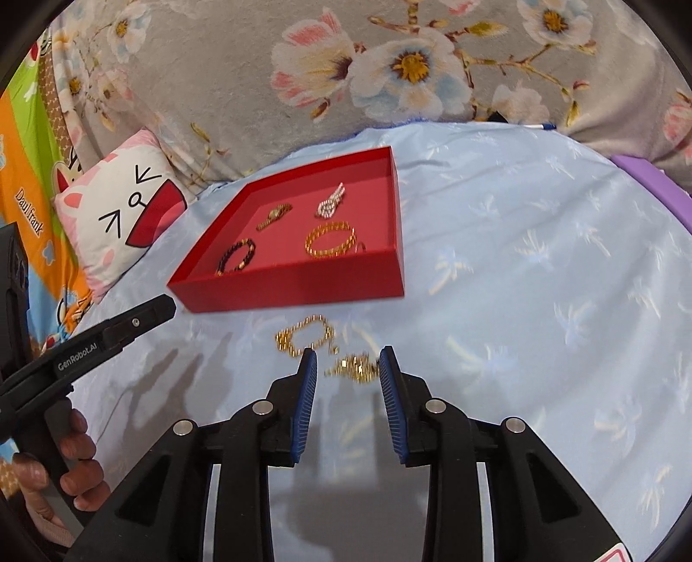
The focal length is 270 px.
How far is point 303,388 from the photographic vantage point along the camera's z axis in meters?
0.092

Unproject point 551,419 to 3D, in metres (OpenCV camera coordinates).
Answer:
(0.117, 0.073, 0.107)

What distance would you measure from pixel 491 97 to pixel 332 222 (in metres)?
0.408

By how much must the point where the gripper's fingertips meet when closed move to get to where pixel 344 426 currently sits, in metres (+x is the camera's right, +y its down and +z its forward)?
(-0.003, 0.046, 0.021)

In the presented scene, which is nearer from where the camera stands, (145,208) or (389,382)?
(389,382)

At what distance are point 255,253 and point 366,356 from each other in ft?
0.691

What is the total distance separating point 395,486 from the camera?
115mm

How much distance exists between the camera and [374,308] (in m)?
0.211

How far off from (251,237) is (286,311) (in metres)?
0.176

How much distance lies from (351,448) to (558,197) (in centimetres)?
34.7

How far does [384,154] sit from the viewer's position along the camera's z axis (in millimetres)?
342

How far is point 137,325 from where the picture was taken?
131 mm

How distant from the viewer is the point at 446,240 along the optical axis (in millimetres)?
242

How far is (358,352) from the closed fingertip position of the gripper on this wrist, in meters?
0.057

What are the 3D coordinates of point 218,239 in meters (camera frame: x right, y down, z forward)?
(-0.175, -0.070, 0.329)

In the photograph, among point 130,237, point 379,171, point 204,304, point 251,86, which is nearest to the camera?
point 204,304

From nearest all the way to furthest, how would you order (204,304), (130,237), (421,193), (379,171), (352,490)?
(352,490), (204,304), (421,193), (379,171), (130,237)

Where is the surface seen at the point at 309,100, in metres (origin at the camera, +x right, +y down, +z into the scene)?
(-0.075, -0.370, 0.422)

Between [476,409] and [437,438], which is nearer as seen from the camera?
[437,438]

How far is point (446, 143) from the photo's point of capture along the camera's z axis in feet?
1.145

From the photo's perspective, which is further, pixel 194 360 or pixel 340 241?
pixel 340 241

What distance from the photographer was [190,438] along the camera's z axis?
0.060m

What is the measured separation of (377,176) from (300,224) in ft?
0.445

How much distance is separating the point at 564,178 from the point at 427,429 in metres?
0.394

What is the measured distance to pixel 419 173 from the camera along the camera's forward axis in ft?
1.134

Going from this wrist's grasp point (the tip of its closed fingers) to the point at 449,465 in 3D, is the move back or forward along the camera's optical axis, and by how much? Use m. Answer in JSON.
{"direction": "back", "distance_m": 0.076}

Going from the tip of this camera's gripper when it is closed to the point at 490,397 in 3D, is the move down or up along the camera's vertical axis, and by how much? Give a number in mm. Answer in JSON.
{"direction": "down", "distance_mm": 27}
